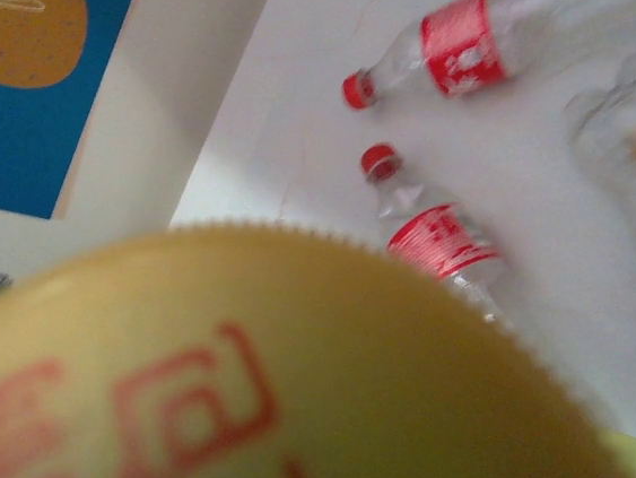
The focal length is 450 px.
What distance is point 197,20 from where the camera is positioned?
1.908 ft

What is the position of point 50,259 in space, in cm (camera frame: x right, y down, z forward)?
(-36.4, 2.8, 58.8)

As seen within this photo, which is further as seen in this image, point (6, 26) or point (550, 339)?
point (6, 26)

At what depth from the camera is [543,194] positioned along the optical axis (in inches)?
11.61

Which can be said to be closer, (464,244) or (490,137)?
(464,244)

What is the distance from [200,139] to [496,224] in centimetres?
47.3

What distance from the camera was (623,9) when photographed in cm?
28.7

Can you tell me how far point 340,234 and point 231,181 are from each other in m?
0.19

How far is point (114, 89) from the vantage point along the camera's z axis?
55.2 centimetres

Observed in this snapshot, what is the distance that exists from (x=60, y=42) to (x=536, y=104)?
499 millimetres

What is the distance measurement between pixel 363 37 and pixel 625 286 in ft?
1.03

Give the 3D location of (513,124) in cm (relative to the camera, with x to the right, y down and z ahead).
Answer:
(13.8, -8.1, 31.8)

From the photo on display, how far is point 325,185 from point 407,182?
0.387 feet

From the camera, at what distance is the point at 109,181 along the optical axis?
23.42 inches

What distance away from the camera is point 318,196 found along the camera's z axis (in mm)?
433

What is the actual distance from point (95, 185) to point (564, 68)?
54.6cm

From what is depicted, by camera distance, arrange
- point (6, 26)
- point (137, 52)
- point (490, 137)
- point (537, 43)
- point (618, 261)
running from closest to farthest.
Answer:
point (618, 261) → point (537, 43) → point (490, 137) → point (6, 26) → point (137, 52)

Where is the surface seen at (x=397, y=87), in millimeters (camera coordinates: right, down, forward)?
(62, -119, 352)

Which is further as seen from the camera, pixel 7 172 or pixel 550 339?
pixel 7 172

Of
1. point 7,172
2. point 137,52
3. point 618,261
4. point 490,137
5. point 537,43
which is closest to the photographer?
point 618,261

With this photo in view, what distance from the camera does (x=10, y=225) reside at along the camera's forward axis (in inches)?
21.26

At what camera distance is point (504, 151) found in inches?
12.55

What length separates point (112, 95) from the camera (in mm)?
554
